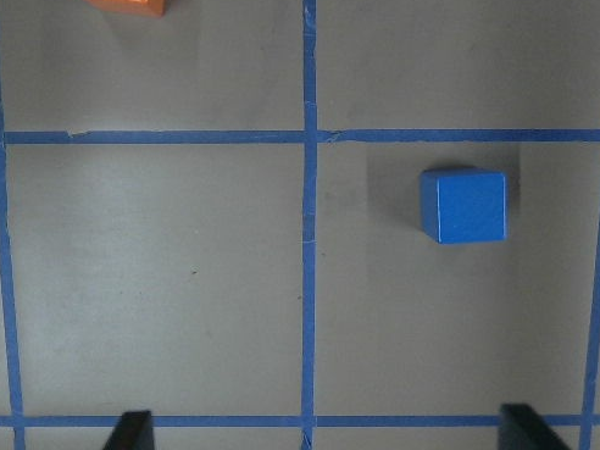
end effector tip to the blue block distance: 28 centimeters
